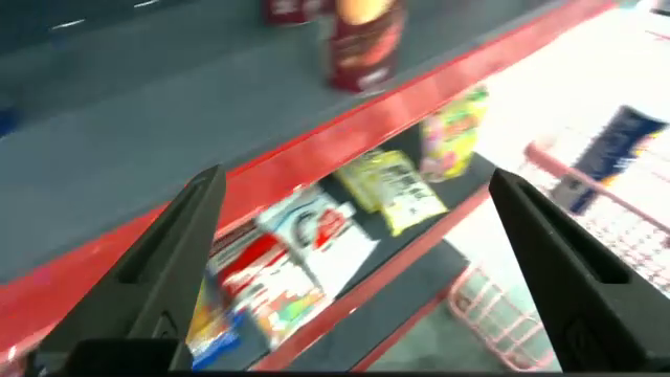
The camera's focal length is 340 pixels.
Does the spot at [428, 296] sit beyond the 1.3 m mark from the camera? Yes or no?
No.
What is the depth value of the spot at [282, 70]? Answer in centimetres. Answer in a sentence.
The spot at [282, 70] has a depth from the camera of 32.3 cm.
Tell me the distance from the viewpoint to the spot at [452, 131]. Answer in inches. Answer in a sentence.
The range from the camera to the spot at [452, 131] is 27.5 in.
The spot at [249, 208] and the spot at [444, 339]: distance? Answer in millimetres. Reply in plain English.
Straight-line distance, the spot at [249, 208] to the spot at [444, 339]: 976 mm.
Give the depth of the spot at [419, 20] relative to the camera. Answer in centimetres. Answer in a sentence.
The distance between the lens and the spot at [419, 20] is 37.7 cm.
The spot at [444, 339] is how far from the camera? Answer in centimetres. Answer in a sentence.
Seen from the camera, the spot at [444, 339] lies at a depth of 104.4 cm.
